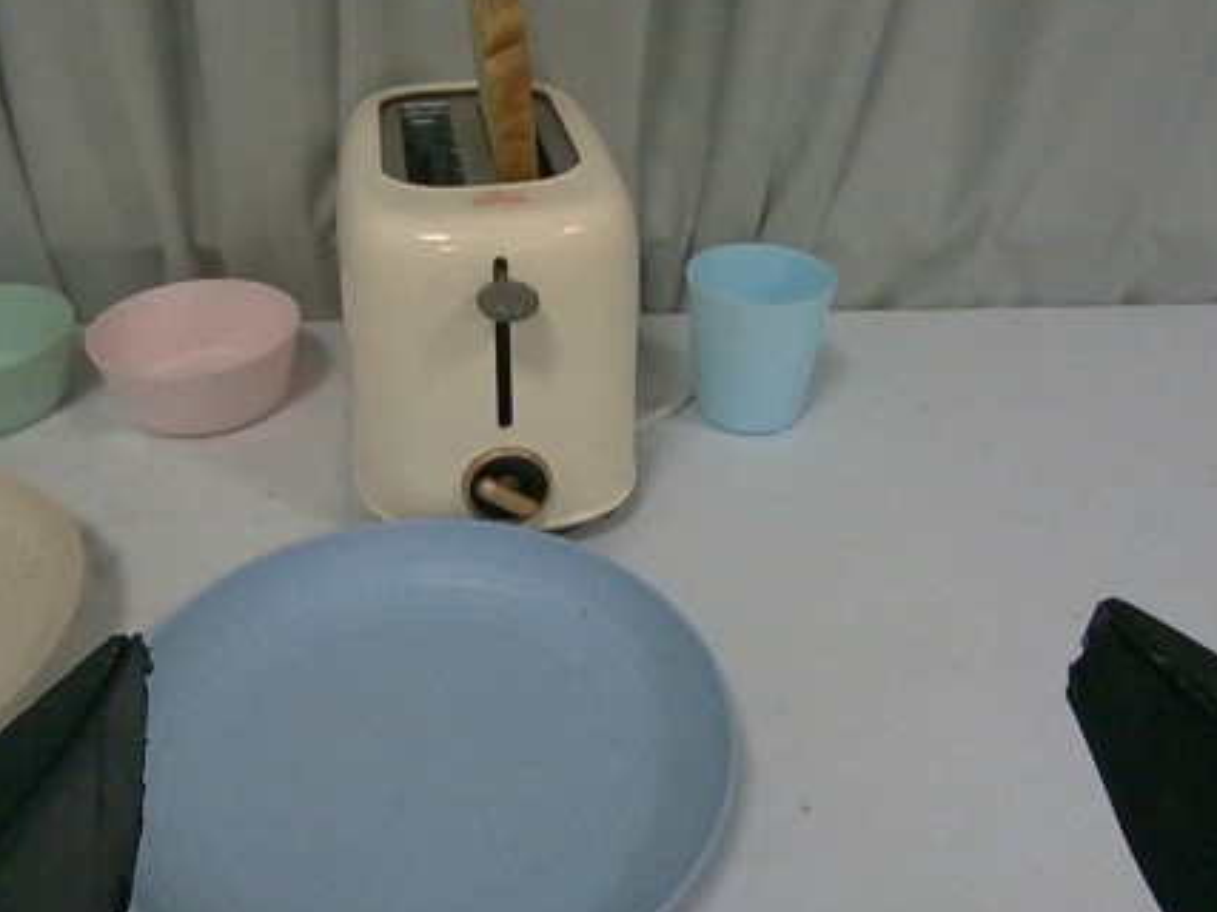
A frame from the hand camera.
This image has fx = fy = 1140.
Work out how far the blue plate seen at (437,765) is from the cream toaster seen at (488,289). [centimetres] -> ~18.0 centimetres
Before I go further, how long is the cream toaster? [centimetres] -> ~18.1 centimetres
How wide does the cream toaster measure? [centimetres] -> ~12.4 centimetres
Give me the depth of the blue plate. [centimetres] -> ~41.0 centimetres
